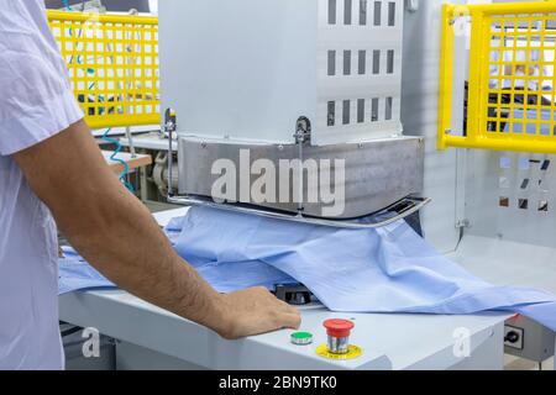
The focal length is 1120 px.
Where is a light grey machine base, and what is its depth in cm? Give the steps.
Location: (274, 349)
Edge pixels: (59, 312), (501, 349)
Span in pixels = sqrt((501 - 59)**2 + (349 - 312)**2) = 444 px
Actual span ~ 78.5 cm
Distance from the camera = focal length * actual span / span in pixels = 1120 * 78.5 / 444 = 198.0 cm
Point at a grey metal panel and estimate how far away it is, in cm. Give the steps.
Location: (361, 163)
Edge pixels: (178, 161), (420, 175)
Span in pixels = sqrt((420 - 178)**2 + (175 - 161)**2) = 242 px
Actual span ~ 47.7 cm
Distance from the camera = focal length * actual span / span in pixels = 1120 * 47.7 / 242 = 220.8 cm
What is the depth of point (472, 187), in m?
2.53
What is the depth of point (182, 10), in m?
2.24
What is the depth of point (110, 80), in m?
2.69
